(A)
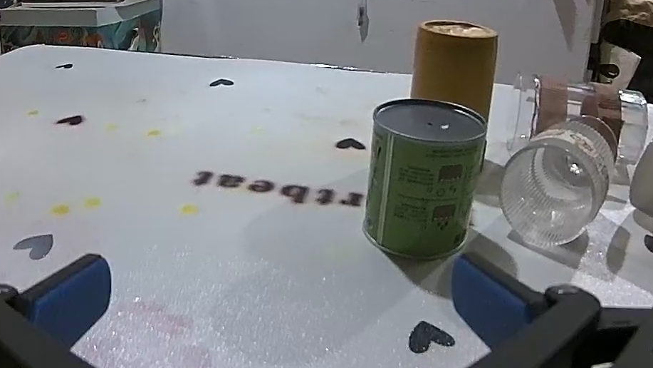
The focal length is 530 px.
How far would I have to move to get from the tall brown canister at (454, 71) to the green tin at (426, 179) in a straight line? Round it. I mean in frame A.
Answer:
Approximately 13 centimeters.
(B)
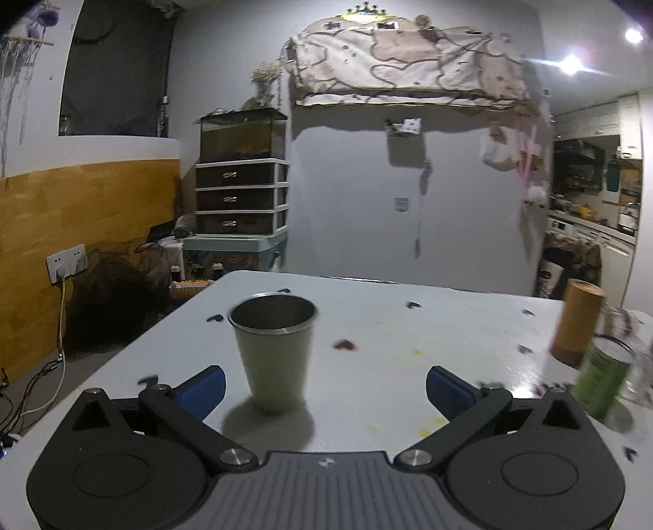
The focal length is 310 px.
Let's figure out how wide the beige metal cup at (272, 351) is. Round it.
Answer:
Approximately 7 centimeters.
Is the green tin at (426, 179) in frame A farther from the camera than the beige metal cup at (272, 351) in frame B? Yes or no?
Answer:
Yes.
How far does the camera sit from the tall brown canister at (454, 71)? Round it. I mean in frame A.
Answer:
Approximately 39 centimeters.
